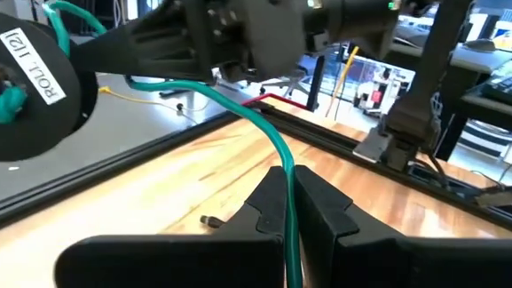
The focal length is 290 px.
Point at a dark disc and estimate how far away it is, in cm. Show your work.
Pixel: (12, 141)
Edge pixels: (25, 21), (25, 158)
Size in pixels = 158 - 21 = 137 px
Real size ~ 6.2 cm
Distance from the camera = focal length * real size / size in pixels = 290 * 6.2 / 137 = 13.1 cm
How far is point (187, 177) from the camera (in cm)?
48.7
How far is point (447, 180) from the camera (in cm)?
56.0
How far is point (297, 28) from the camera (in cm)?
10.2
